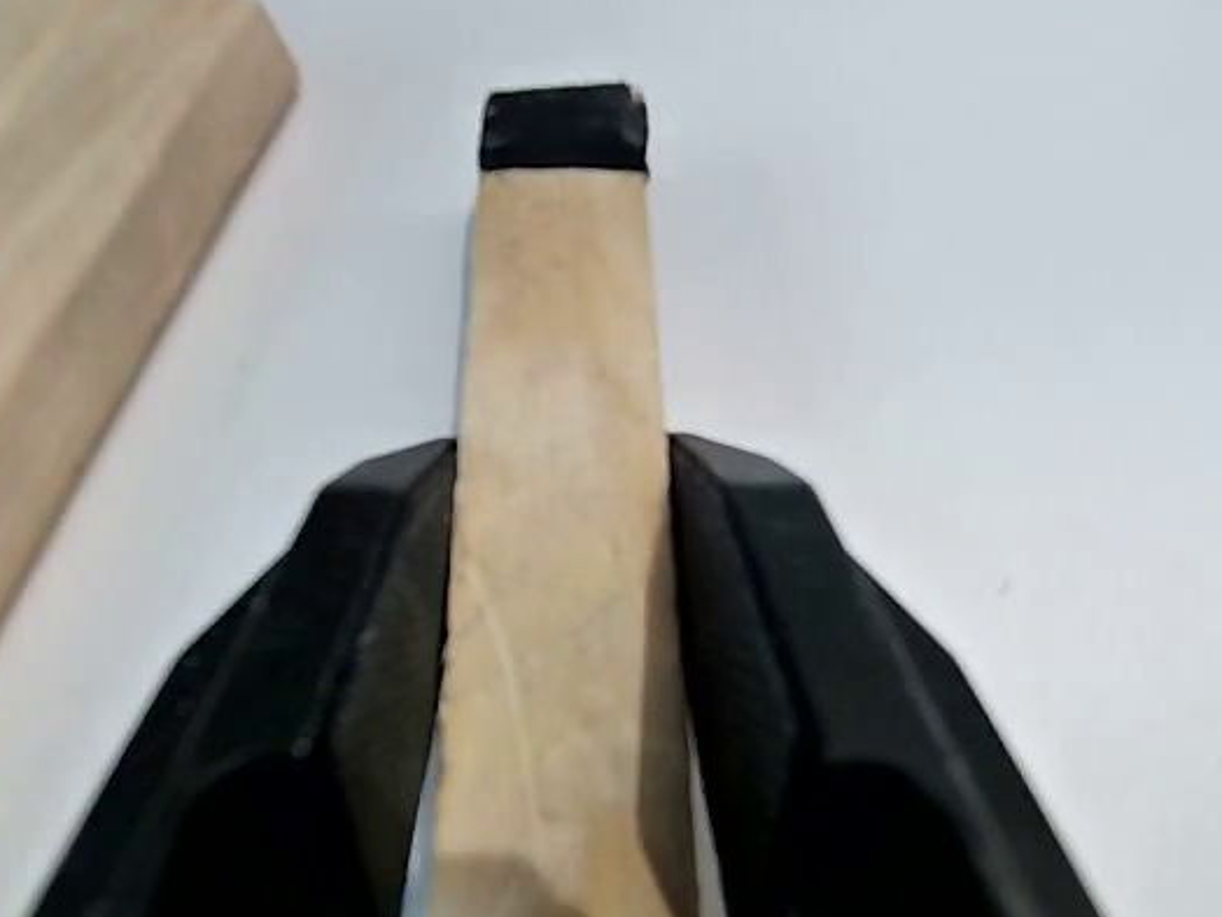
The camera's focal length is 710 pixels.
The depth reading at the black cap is 4.6 inches.
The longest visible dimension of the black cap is 1.1 inches.
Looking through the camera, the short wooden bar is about 4.0 inches away.
